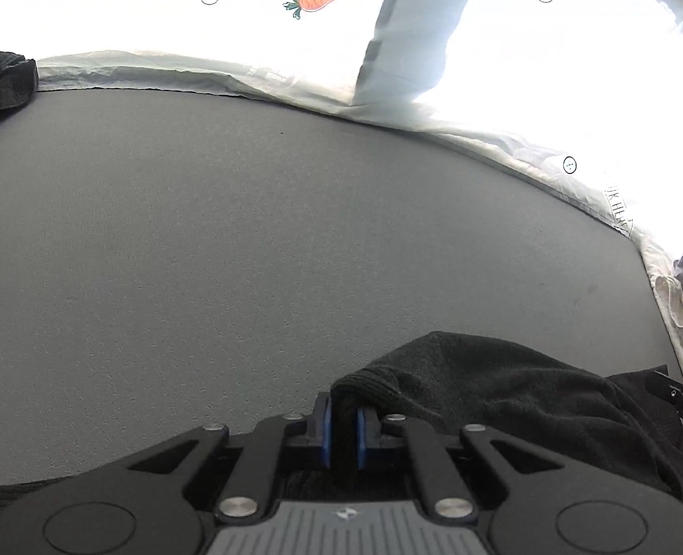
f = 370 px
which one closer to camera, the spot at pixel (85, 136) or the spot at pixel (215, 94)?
The spot at pixel (85, 136).
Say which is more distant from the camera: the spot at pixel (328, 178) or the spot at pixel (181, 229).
The spot at pixel (328, 178).
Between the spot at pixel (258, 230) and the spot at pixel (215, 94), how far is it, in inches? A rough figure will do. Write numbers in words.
Eleven inches.
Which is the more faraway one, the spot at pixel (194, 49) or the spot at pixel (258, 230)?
The spot at pixel (194, 49).
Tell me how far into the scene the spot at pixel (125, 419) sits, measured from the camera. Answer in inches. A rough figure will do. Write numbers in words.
Seven inches.
